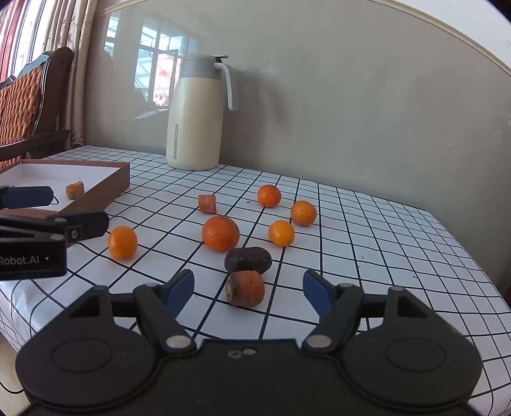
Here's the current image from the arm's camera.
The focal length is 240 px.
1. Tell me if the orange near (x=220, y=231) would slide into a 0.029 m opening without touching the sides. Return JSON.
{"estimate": false}
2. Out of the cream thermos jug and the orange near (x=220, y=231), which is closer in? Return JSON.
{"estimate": "orange"}
